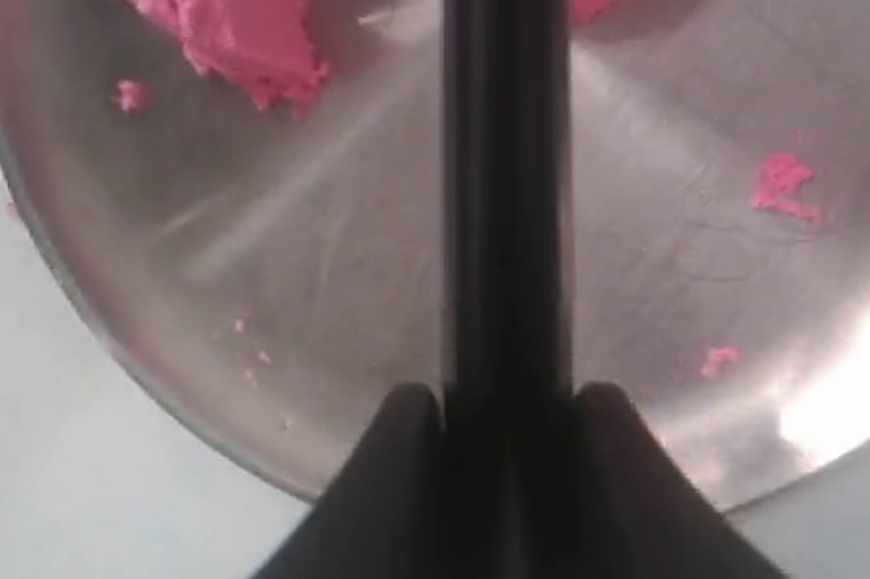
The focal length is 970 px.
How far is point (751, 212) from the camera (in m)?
0.235
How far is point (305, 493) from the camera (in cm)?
24.5
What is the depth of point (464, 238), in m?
0.114
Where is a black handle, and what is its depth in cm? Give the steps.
Position in the image: (507, 108)
Opposite edges: (448, 300), (568, 299)
Span in pixels = √((568 - 448)² + (300 - 299)²) = 120 px
Actual span ≈ 1.5 cm
Distance = focal length · actual span / span in pixels = 970 · 1.5 / 120 = 12.1 cm
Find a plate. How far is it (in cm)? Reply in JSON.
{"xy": [246, 252], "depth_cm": 25.6}
